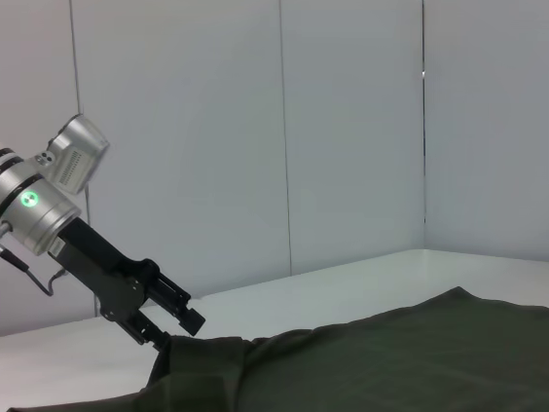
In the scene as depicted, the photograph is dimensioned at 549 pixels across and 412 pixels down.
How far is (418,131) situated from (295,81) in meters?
0.354

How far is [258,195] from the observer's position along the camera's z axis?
1086 millimetres

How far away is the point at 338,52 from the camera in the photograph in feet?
3.861

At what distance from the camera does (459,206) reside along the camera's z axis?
1272mm

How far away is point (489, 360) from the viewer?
60.6cm

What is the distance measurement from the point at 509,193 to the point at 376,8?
0.463 metres

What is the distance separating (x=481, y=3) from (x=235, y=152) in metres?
0.586

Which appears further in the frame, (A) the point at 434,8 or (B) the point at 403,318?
(A) the point at 434,8

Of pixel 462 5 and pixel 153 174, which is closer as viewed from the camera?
pixel 153 174

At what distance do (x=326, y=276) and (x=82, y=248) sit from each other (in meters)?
0.622

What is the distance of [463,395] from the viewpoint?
521 mm

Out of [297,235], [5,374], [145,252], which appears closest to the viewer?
[5,374]

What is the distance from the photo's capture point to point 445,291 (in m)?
0.872

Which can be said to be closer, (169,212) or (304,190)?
(169,212)

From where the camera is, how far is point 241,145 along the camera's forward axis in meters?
1.060

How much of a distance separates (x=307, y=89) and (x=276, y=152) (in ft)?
0.462

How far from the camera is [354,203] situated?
4.037 feet

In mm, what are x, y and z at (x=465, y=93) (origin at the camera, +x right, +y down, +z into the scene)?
(397, -234, 1235)

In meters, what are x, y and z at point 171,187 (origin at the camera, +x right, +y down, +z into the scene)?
(-0.171, -0.031, 0.980)

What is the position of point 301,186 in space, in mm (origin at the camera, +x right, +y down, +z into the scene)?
(52, -38, 1147)

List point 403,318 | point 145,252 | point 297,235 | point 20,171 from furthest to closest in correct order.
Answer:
point 297,235, point 145,252, point 403,318, point 20,171

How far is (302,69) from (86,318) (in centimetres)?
59.3

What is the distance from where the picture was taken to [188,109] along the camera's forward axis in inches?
39.03
